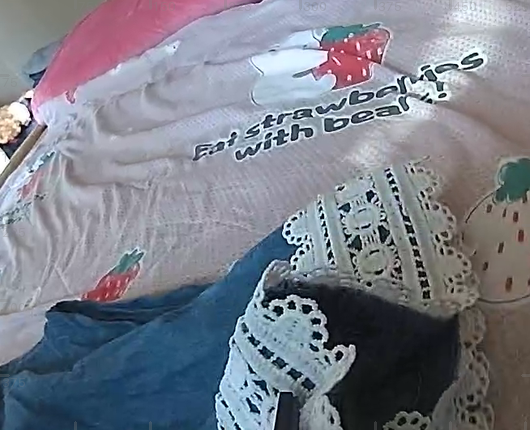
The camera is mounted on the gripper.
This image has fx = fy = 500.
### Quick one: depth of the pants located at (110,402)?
10.0 in

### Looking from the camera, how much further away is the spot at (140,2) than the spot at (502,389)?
29.8 in

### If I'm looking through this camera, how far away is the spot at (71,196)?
23.0 in

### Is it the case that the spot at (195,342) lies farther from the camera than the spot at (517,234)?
yes

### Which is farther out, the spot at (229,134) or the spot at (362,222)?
the spot at (229,134)

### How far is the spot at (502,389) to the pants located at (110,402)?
8.0 in

